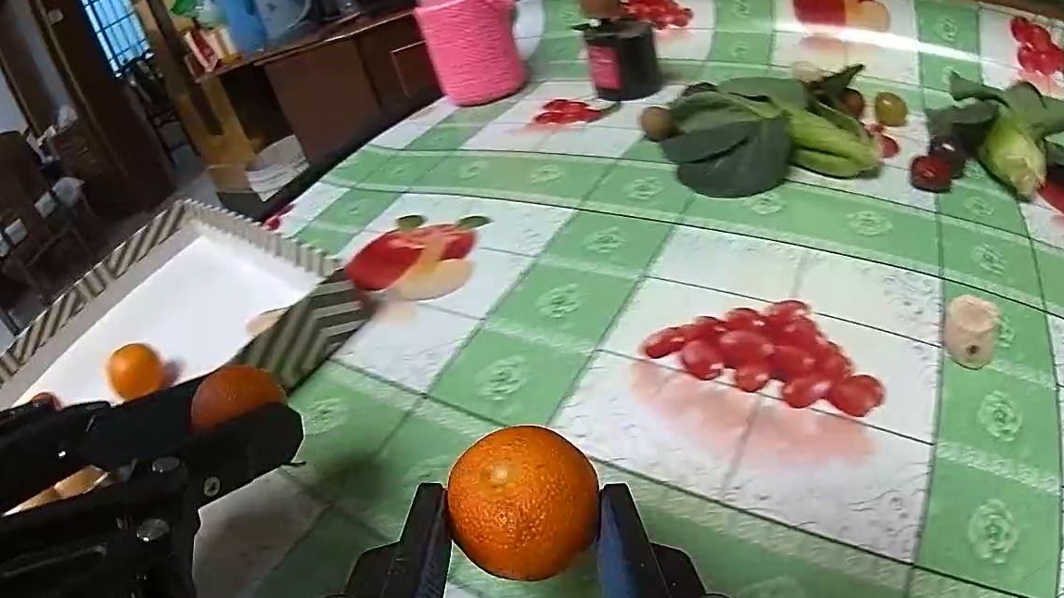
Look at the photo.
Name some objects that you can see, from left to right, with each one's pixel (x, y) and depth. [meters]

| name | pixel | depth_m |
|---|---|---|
| dark red fruit | [659, 345] | 0.224 |
| dark red fruit | [700, 359] | 0.213 |
| green leafy vegetable | [703, 144] | 0.308 |
| dark red fruit | [737, 348] | 0.212 |
| dark red fruit | [749, 377] | 0.200 |
| green leafy vegetable | [759, 162] | 0.277 |
| dark red fruit | [787, 362] | 0.200 |
| dark red fruit | [801, 392] | 0.189 |
| dark red fruit | [855, 396] | 0.181 |

